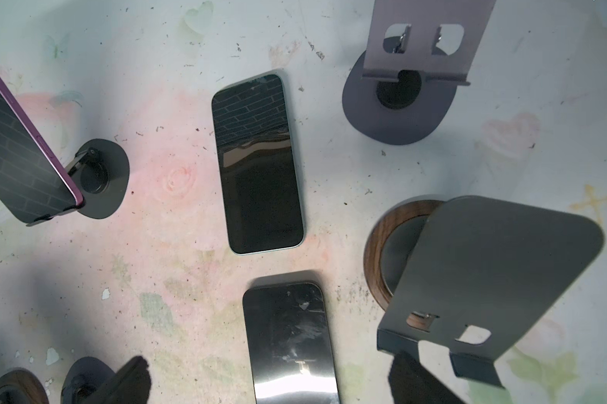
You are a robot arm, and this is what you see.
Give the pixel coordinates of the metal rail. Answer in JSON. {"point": null}
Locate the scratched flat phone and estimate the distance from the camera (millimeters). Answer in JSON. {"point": [293, 356], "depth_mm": 217}
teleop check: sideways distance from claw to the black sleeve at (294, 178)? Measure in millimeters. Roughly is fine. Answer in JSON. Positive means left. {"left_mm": null}
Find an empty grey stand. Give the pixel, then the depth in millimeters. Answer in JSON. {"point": [402, 109], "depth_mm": 214}
